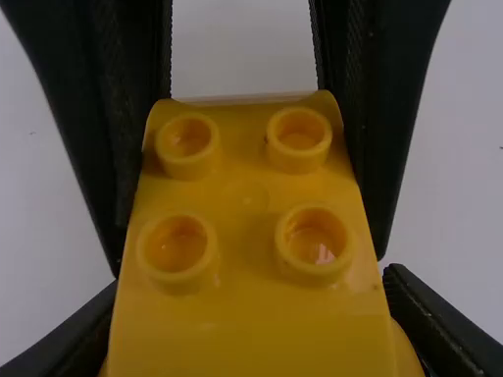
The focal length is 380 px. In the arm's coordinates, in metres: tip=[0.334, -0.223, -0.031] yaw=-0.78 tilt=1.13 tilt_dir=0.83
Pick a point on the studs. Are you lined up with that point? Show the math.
Studs: pixel (298, 138)
Spot straight below the gripper: (262, 291)
Gap right in the image ≈ 0.010 m
Gap up in the image ≈ 0.006 m
Image right, in the arm's axes = (cos(yaw), sin(yaw)) = (cos(-0.78), sin(-0.78)) = (0.711, -0.703)
Image up, in the arm's axes = (-sin(yaw), cos(yaw)) = (0.703, 0.711)
Move = gap right * image right + gap up * image up = 0.010 * (0.711, -0.703) + 0.006 * (0.703, 0.711) = (0.011, -0.003) m
Goal = tip + move = (0.334, -0.223) + (0.011, -0.003) = (0.345, -0.226) m
Length of the move = sqrt(0.011^2 + (-0.003)^2) = 0.011 m
Lined up (within 0.02 m)? 0.011 < 0.02, so yes
